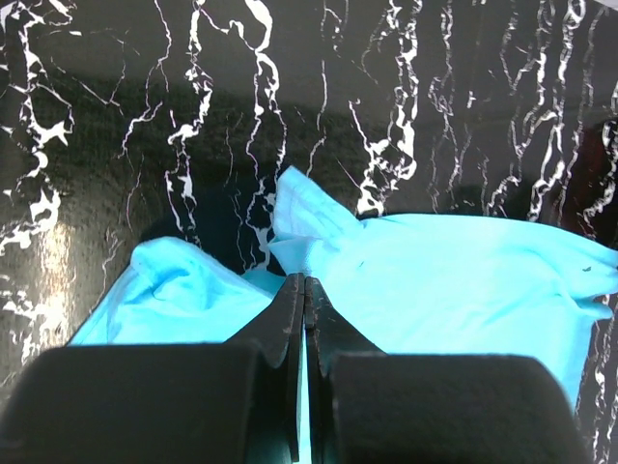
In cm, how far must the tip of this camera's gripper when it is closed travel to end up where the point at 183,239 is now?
16.3

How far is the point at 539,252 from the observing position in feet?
1.401

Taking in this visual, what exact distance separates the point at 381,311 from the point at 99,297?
24.2 cm

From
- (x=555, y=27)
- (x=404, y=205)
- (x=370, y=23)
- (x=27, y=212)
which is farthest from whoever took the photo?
(x=555, y=27)

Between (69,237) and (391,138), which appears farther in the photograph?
(391,138)

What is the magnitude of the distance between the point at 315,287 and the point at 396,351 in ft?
0.932

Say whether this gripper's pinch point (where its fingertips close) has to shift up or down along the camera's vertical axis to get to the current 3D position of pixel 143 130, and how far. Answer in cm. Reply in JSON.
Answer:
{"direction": "up", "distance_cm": 9.2}

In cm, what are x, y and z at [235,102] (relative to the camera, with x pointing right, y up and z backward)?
(-5.6, 9.9, -28.0)

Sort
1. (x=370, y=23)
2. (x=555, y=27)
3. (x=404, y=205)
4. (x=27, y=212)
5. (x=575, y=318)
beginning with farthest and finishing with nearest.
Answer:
(x=575, y=318), (x=555, y=27), (x=404, y=205), (x=370, y=23), (x=27, y=212)

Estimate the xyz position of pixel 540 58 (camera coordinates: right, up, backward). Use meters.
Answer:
(0.242, 0.186, -0.391)

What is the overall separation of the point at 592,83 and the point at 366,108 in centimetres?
30.4

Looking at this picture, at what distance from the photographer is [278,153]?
300 mm

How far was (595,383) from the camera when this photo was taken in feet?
1.782

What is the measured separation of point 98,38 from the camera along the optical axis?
23.9cm

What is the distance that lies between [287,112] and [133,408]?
0.945 ft

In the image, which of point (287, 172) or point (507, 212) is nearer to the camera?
point (287, 172)

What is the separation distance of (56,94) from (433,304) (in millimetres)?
364

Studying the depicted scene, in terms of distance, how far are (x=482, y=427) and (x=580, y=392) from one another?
2.168 feet

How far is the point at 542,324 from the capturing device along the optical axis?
467mm

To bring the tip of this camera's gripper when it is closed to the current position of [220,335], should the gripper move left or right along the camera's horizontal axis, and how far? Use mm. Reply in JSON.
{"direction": "left", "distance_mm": 68}

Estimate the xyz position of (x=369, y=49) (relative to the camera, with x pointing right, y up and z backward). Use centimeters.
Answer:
(4.9, 15.6, -31.4)

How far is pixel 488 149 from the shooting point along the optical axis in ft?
1.261

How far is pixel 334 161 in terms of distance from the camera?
320 mm

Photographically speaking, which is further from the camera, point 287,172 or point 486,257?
point 486,257

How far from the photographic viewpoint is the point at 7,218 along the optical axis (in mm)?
238

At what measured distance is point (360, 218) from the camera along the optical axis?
0.339 metres

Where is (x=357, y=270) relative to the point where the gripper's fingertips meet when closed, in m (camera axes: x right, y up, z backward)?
(0.045, -0.012, -0.195)
